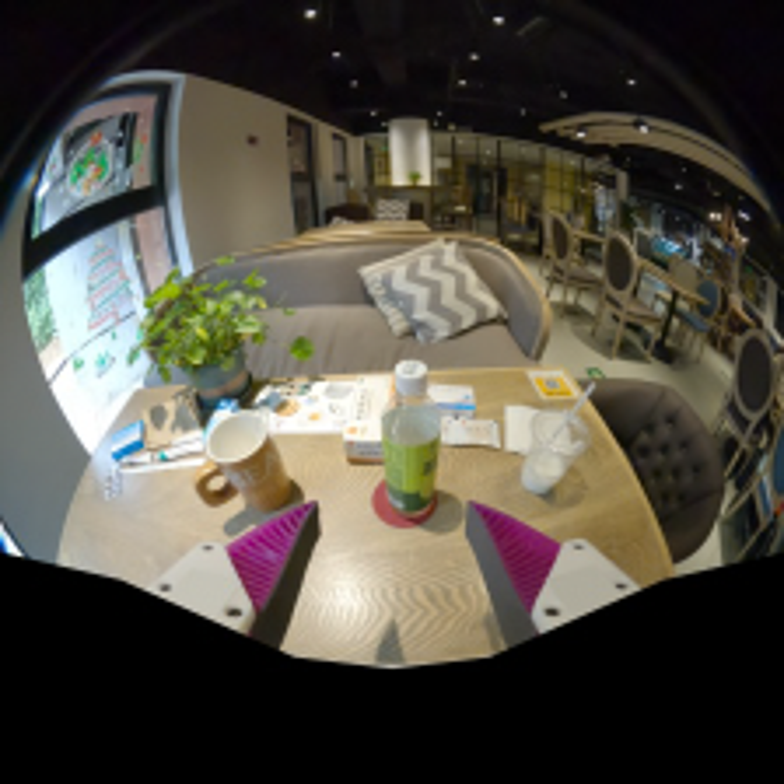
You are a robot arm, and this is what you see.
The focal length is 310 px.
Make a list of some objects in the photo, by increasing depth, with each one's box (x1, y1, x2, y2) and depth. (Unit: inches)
1. green plastic bottle: [382, 360, 441, 518], 11.5 in
2. clear cup with straw: [522, 385, 595, 494], 14.1 in
3. brown ceramic mug: [196, 410, 290, 511], 14.8 in
4. red round coaster: [371, 480, 438, 528], 16.2 in
5. green potted plant: [126, 256, 312, 410], 17.4 in
6. white napkin: [504, 406, 539, 455], 20.4 in
7. white cardboard box: [427, 385, 476, 420], 21.0 in
8. yellow card: [528, 371, 574, 399], 23.9 in
9. gray zigzag pillow: [382, 245, 504, 343], 46.5 in
10. gray sofa: [203, 234, 550, 378], 56.6 in
11. wooden dining chair: [592, 231, 662, 360], 63.5 in
12. wooden dining chair: [546, 214, 602, 308], 91.9 in
13. dark tufted chair: [326, 203, 371, 224], 138.7 in

